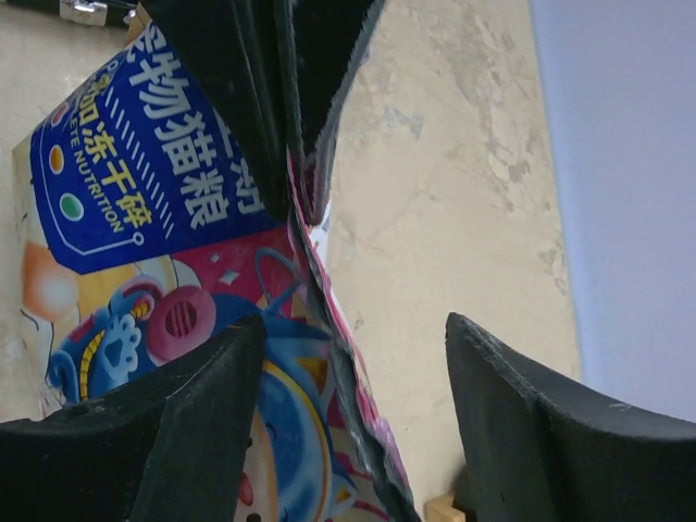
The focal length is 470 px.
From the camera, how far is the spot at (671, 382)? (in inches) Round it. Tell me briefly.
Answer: The spot at (671, 382) appears at a camera distance of 23in.
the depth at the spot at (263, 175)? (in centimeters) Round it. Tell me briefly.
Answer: From where the picture was taken, the spot at (263, 175) is about 11cm away.
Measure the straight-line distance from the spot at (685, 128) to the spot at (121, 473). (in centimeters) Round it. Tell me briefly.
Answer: The distance separating the spot at (685, 128) and the spot at (121, 473) is roughly 68cm.
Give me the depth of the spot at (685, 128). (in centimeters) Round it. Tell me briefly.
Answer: The spot at (685, 128) has a depth from the camera of 55cm.
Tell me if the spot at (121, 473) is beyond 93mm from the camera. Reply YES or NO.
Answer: NO.
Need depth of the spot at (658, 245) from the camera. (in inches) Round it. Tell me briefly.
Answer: The camera sees the spot at (658, 245) at a depth of 23in.
